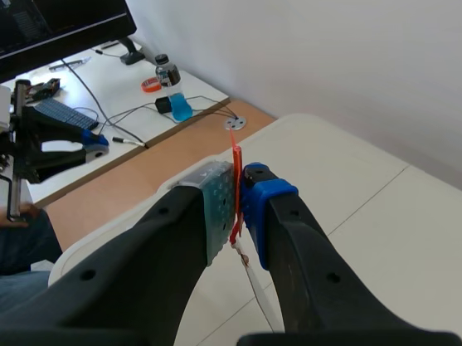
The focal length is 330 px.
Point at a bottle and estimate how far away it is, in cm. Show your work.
Position in the image: (167, 71)
Edge pixels: (159, 54), (186, 119)
Size in the image = sqrt((186 - 159)^2 + (119 - 54)^2) = 70 px
Real size: about 22.6 cm
Distance from the camera = focal length * real size / size in the image = 330 * 22.6 / 70 = 106.5 cm
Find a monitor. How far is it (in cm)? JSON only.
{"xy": [58, 13], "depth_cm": 117.0}
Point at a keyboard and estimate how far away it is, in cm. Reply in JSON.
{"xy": [51, 107], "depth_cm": 130.0}
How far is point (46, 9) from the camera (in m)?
1.14
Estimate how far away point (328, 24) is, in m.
0.69
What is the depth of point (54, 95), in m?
1.40
